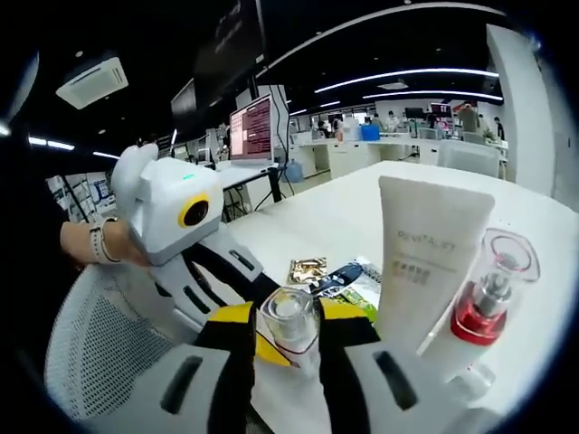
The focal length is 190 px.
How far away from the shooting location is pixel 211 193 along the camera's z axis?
0.122 meters

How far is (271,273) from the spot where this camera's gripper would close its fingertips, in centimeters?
20.0

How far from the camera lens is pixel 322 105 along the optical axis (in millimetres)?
4727

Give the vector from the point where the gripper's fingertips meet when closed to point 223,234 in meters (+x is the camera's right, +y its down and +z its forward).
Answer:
(-0.070, -0.038, 0.042)

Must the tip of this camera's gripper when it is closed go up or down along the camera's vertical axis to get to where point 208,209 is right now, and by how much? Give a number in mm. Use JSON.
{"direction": "up", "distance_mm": 61}

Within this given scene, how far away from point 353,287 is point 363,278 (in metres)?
0.024

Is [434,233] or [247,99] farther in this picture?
[247,99]

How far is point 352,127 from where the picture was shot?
2.531 m

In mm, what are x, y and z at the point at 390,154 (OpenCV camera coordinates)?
(1714, -1040, 2727)

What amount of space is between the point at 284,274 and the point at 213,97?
0.654 m

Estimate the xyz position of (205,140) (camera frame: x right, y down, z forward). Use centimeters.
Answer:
(-67.5, -62.9, 138.7)

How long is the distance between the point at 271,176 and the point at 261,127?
0.231m

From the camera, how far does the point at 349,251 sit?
0.331 meters

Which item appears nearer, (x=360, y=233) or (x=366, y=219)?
(x=360, y=233)

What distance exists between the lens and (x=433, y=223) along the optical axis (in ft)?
0.221

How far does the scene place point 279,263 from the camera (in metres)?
0.342

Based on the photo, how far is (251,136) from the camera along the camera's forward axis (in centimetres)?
63.1

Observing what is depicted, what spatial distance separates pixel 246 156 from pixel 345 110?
529.4 cm

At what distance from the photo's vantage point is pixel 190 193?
10.6 centimetres

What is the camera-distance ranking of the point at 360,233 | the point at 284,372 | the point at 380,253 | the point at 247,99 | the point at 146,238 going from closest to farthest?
the point at 146,238, the point at 284,372, the point at 380,253, the point at 360,233, the point at 247,99

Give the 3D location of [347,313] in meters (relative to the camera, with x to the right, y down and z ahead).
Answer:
(0.030, 0.047, 0.081)

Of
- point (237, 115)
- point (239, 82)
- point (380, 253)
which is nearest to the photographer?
point (380, 253)

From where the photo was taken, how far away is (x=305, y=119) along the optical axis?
4.824 m

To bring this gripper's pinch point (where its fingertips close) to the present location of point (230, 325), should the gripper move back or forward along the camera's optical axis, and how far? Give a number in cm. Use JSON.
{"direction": "back", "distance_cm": 5.3}

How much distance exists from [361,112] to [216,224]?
5.877 meters

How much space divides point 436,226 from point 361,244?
0.953ft

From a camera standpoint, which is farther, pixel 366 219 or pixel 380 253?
pixel 366 219
